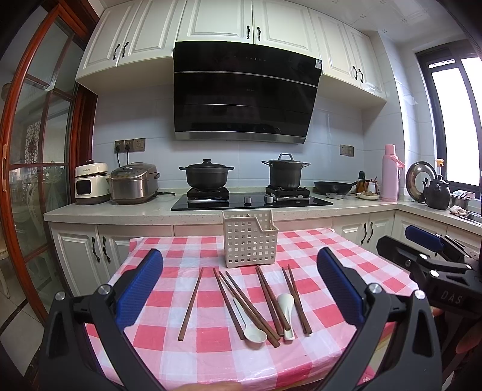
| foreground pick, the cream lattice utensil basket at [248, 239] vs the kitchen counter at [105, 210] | the cream lattice utensil basket |
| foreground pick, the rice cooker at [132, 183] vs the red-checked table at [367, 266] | the red-checked table |
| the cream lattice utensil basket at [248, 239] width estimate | 147 mm |
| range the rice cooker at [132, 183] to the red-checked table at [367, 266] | 1066 mm |
